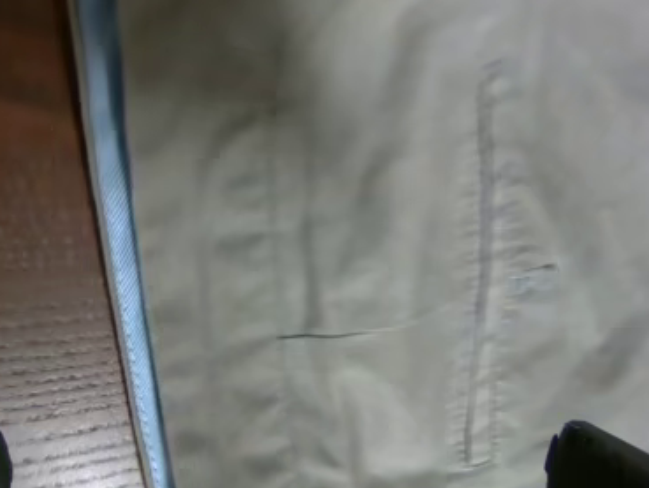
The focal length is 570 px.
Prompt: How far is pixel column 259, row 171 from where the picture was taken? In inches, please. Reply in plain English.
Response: It's about 6.4 in away.

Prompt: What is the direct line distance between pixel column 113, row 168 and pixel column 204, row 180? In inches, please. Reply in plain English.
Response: I get 1.0 in.

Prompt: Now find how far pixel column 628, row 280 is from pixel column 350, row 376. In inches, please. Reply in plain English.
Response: About 6.3 in, straight-line.

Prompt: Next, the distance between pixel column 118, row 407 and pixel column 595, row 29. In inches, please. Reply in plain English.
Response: I'd say 8.7 in.

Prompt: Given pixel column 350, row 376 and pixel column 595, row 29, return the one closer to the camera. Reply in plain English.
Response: It looks like pixel column 350, row 376 is nearer.

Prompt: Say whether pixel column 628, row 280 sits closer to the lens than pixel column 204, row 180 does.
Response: Nope

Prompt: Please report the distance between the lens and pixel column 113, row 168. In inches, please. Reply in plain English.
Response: I'd say 5.5 in.

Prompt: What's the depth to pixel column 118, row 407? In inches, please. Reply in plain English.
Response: Pixel column 118, row 407 sits about 5.9 in away.

